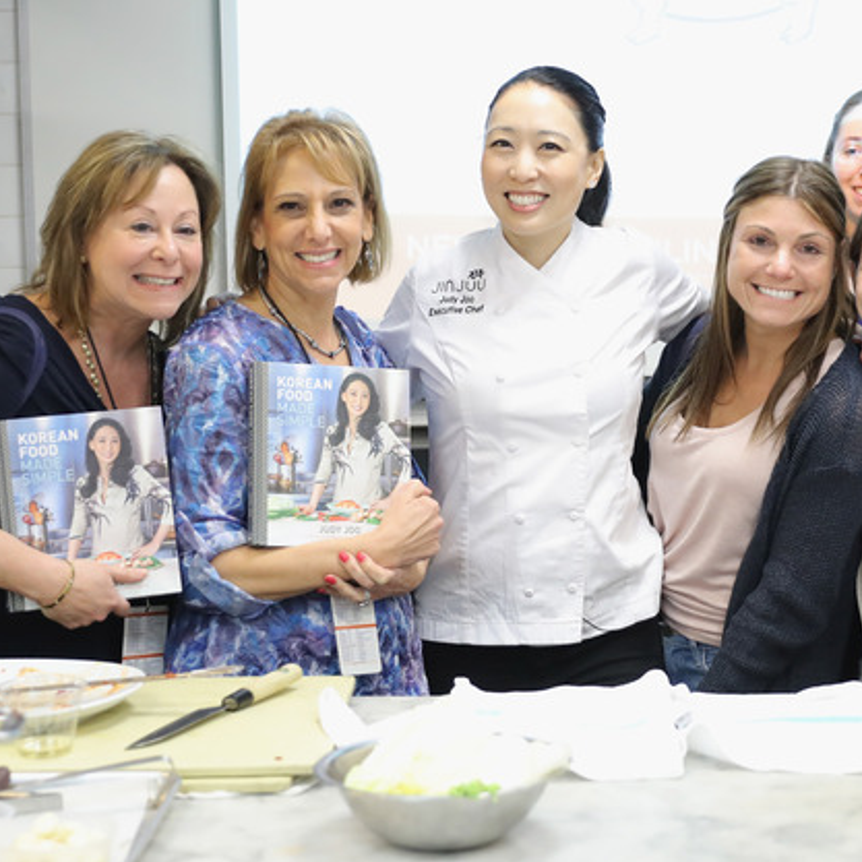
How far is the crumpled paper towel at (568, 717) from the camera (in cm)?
146.9
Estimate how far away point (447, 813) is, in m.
1.17
